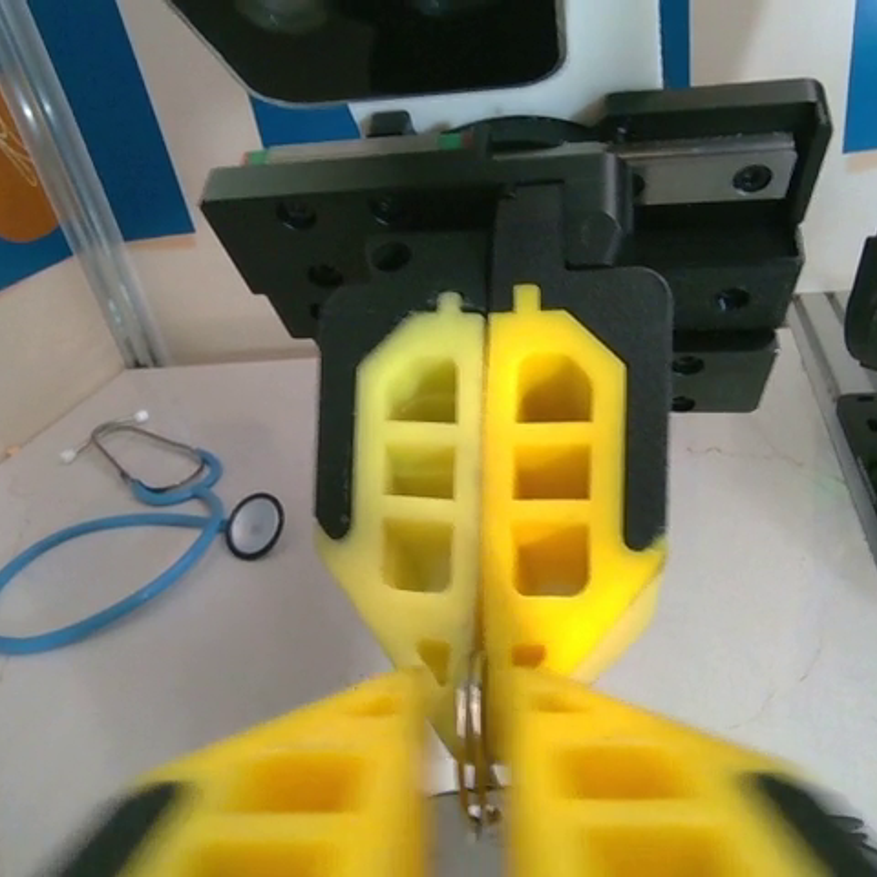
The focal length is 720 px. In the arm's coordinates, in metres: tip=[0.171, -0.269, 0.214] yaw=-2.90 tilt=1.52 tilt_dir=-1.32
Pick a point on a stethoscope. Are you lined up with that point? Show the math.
Stethoscope: at (254, 527)
Going straight down, the gripper lands at: (467, 708)
Gap right in the image ≈ -0.175 m
Gap up in the image ≈ 0.330 m
Image right, in the arm's axes = (cos(yaw), sin(yaw)) = (cos(-2.90), sin(-2.90)) = (-0.971, -0.239)
Image up, in the arm's axes = (-sin(yaw), cos(yaw)) = (0.239, -0.971)
Move = gap right * image right + gap up * image up = -0.175 * (-0.971, -0.239) + 0.330 * (0.239, -0.971) = (0.249, -0.279) m
Goal = tip + move = (0.171, -0.269) + (0.249, -0.279) = (0.420, -0.548) m
Distance to move = sqrt(0.249^2 + (-0.279)^2) = 0.374 m
Lined up (within 0.02 m)? 0.374 >= 0.02, so no
